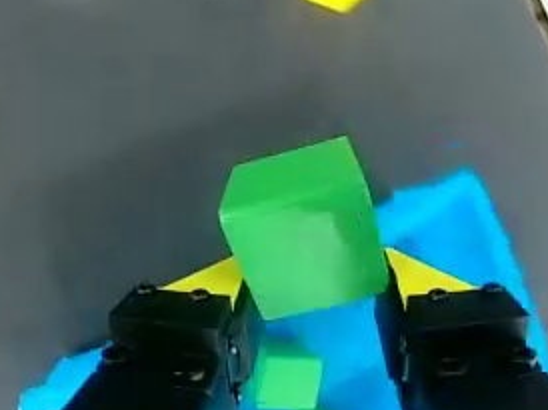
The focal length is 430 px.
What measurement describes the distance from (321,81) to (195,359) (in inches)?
7.62

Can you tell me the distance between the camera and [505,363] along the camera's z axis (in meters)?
0.070

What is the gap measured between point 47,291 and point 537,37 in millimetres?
397

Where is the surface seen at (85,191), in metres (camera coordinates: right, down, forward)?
(-0.099, -0.003, 0.207)

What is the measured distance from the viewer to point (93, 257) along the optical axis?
0.680 feet

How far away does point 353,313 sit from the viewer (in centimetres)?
23.7

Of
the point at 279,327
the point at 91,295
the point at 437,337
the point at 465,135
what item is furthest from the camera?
the point at 465,135

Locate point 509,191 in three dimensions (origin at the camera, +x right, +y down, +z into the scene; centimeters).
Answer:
(16.6, -0.4, 27.1)

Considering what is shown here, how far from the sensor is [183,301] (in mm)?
96

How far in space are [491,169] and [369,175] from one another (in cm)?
9.7

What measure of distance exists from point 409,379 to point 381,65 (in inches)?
8.39

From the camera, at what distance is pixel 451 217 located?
0.205m

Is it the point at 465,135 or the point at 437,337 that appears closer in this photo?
the point at 437,337

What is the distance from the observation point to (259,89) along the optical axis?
0.755 ft

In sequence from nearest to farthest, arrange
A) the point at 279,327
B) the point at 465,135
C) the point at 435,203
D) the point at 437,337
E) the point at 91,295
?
the point at 437,337
the point at 435,203
the point at 91,295
the point at 279,327
the point at 465,135

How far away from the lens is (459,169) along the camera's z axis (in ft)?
0.853

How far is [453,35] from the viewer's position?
0.263 metres

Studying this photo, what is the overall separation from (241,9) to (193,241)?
13.4 cm

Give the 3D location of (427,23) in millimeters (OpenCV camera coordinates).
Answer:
(105, -124, 258)

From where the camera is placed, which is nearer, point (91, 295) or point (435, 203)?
point (435, 203)

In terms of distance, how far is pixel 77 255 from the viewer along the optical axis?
0.205m

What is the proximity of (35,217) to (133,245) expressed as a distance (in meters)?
0.056
